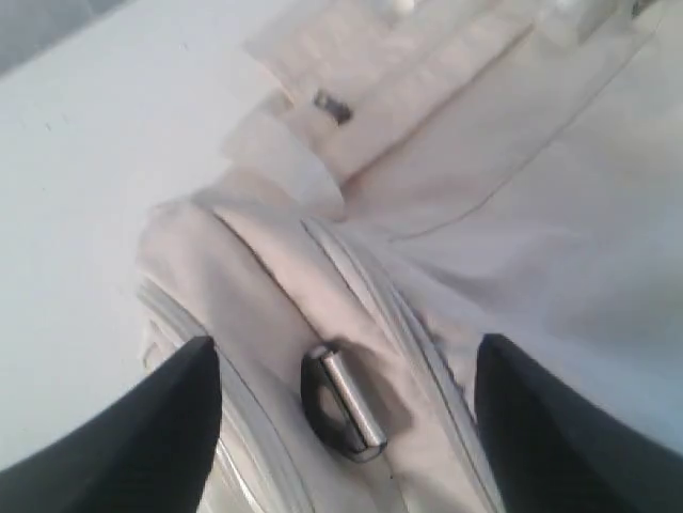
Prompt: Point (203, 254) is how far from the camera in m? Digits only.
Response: 0.240

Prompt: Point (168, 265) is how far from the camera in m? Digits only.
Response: 0.240

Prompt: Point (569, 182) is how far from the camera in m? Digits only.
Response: 0.330

